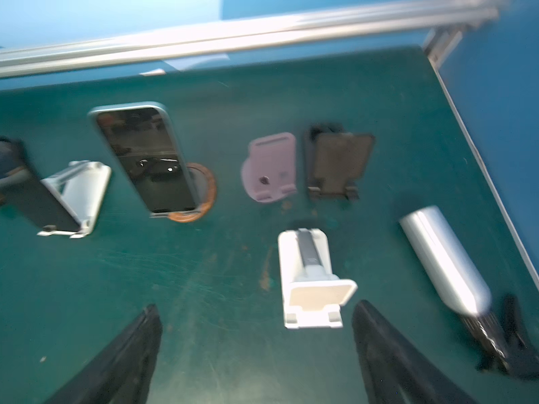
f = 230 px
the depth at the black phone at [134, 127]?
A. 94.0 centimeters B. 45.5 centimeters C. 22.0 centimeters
C
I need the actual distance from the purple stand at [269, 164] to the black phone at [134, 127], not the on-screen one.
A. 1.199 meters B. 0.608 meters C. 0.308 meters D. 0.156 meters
D
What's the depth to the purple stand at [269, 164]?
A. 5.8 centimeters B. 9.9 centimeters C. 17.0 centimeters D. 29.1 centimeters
D
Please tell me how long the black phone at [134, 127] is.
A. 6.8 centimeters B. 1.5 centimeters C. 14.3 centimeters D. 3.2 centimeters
C
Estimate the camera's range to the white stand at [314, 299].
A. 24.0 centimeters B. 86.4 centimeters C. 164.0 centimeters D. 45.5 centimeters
A
